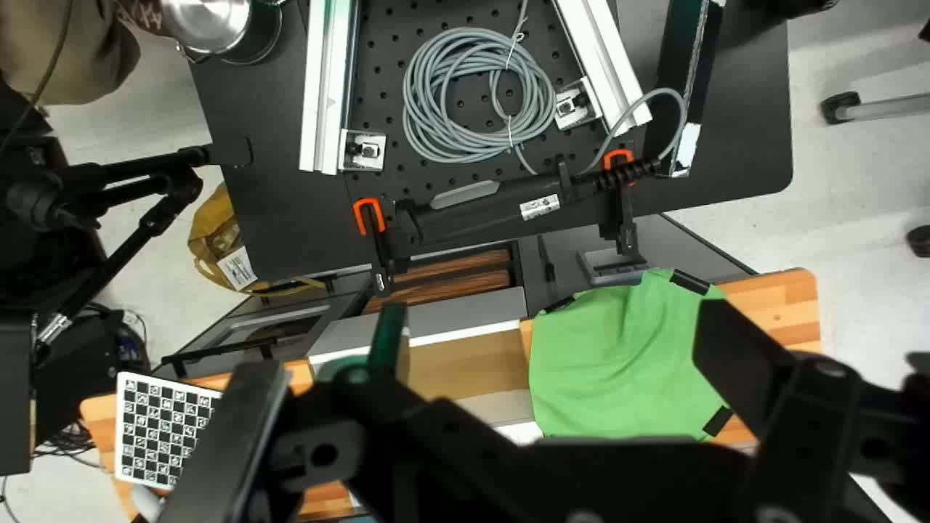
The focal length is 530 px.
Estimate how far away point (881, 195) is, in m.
1.224
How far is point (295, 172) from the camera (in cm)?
73.6
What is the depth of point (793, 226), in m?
1.268
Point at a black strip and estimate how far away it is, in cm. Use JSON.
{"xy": [683, 278], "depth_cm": 74.0}
